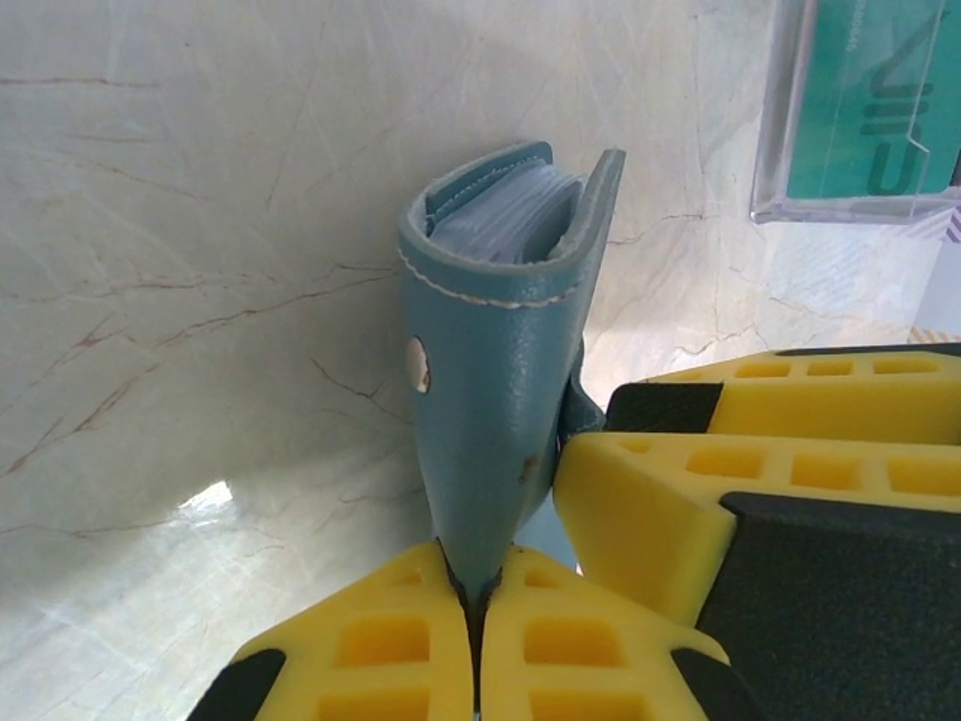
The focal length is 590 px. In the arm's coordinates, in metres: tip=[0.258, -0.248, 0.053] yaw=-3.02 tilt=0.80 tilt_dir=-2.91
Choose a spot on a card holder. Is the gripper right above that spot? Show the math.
Card holder: pixel (496, 377)
Where the gripper would land: (341, 492)
Error right in the image ≈ -0.006 m, ignoring height (the point only appears right of the landing spot because of the viewpoint)
Error up in the image ≈ 0.040 m
Image right, in the arm's axes = (cos(yaw), sin(yaw)) = (cos(-3.02), sin(-3.02)) = (-0.993, -0.121)
Image up, in the arm's axes = (-sin(yaw), cos(yaw)) = (0.121, -0.993)
Move = error right · image right + error up · image up = -0.006 · (-0.993, -0.121) + 0.040 · (0.121, -0.993) = (0.011, -0.039) m
Target = tip + move = (0.258, -0.248) + (0.011, -0.039) = (0.269, -0.287) m
Length of the move = √(0.011² + (-0.039)²) = 0.041 m
Lined up (within 0.02 m)? 0.041 ≥ 0.02, so no
